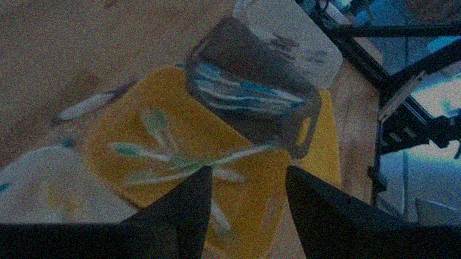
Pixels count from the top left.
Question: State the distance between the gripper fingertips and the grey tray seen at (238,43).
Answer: approx. 315mm

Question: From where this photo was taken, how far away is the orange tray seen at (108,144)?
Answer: approx. 231mm

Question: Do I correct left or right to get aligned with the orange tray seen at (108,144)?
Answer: left

